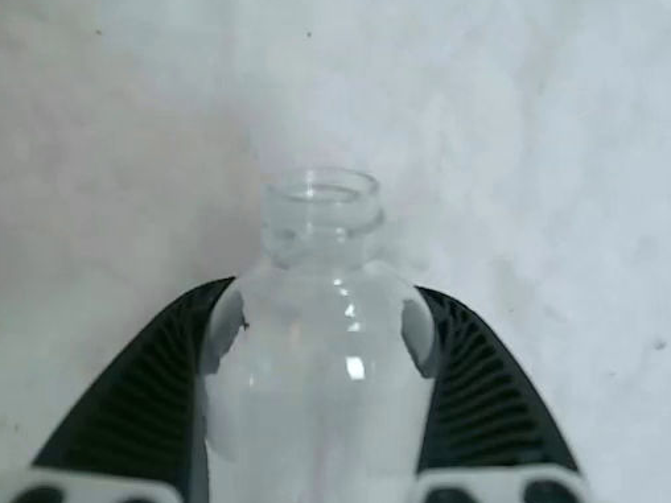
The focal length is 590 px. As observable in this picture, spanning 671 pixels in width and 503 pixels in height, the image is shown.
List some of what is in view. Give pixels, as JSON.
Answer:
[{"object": "clear uncapped bottle", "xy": [321, 217]}]

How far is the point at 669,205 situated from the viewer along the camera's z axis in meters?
0.147

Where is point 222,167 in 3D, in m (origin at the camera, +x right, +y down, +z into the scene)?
(-0.026, -0.020, 0.138)

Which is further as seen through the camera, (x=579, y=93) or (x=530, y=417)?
(x=579, y=93)

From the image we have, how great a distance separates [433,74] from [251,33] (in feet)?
0.141

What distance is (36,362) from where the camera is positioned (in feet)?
0.472

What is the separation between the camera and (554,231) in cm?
14.6

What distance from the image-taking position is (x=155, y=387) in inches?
4.02

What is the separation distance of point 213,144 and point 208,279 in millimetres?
32

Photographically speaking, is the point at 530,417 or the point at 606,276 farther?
the point at 606,276

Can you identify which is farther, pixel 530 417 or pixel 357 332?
pixel 357 332

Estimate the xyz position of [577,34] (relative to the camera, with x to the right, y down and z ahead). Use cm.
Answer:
(5.7, -5.1, 13.8)

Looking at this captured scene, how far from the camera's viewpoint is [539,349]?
151 mm

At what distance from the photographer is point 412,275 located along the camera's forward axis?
145 mm

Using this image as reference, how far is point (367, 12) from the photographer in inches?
5.29

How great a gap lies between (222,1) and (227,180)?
1.56 inches

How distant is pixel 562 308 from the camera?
0.150 m

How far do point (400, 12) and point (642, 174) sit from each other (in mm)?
70
